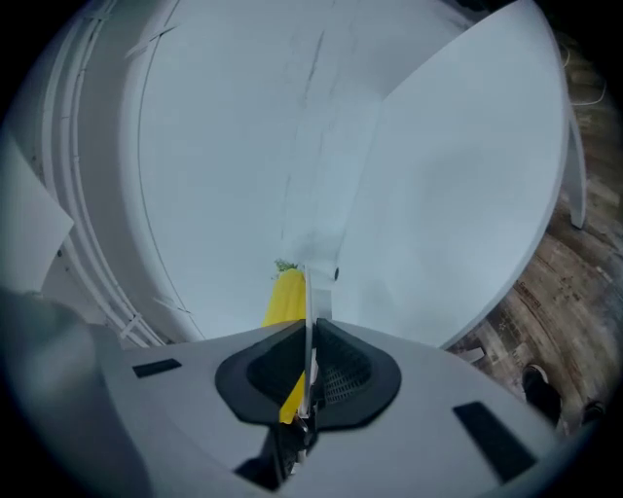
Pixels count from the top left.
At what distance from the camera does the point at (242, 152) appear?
about 57.6 centimeters
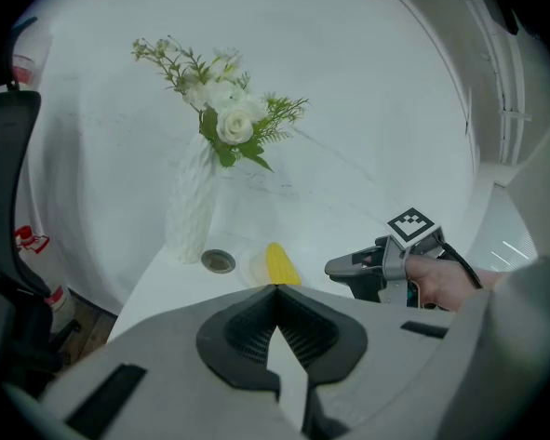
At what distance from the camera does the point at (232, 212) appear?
about 35.9 centimeters
